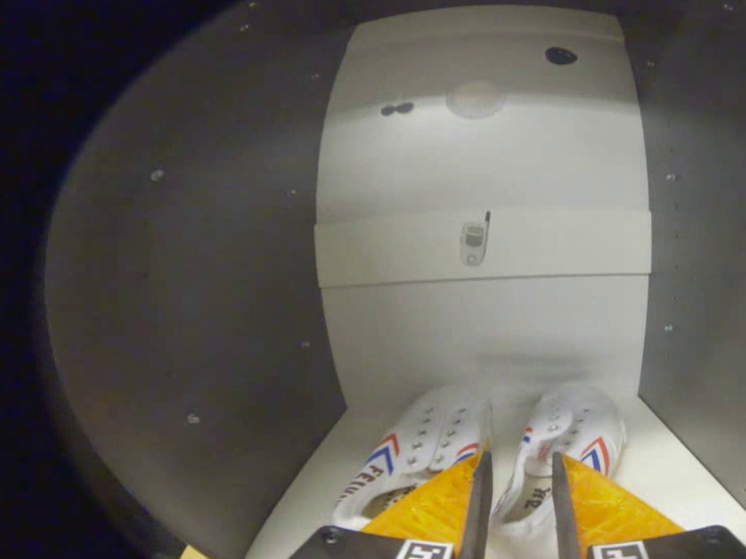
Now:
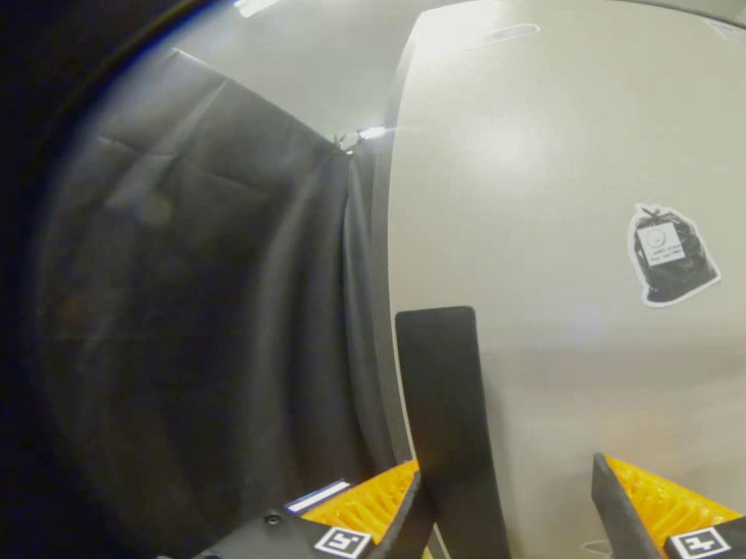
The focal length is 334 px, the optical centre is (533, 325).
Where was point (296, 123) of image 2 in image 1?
out of view
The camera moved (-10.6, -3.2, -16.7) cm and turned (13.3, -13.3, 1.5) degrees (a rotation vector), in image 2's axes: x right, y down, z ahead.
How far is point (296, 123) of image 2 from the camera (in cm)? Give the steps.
In image 1: out of view, so can't triangulate
Depth by eye: about 55.0 cm
